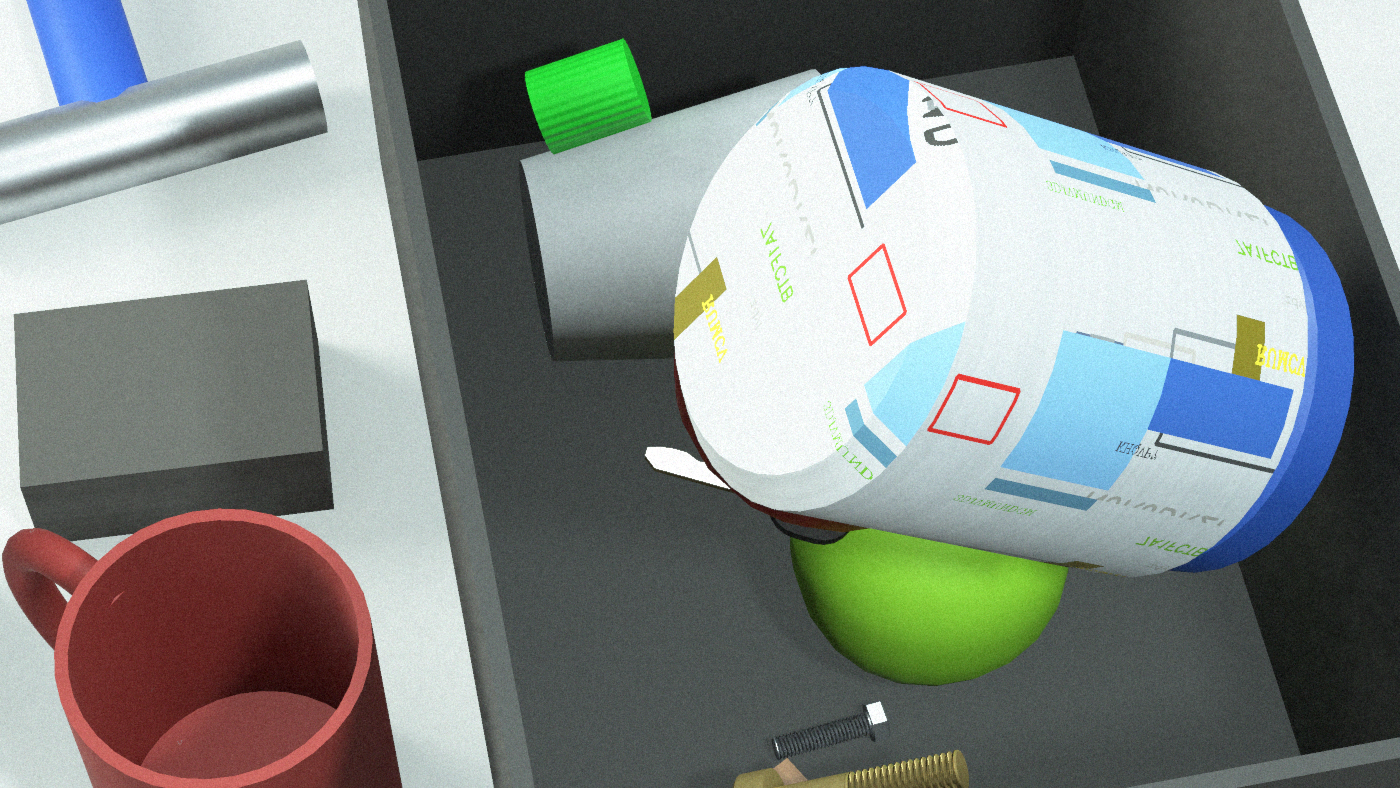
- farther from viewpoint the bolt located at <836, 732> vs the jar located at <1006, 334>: the bolt
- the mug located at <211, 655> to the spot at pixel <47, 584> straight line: 4 cm
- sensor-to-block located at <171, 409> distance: 83 cm
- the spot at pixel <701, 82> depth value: 90 cm
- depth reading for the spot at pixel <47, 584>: 78 cm
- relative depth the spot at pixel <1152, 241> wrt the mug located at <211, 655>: -17 cm
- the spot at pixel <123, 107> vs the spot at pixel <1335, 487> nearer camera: the spot at pixel <1335, 487>
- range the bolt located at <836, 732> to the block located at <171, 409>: 19 cm
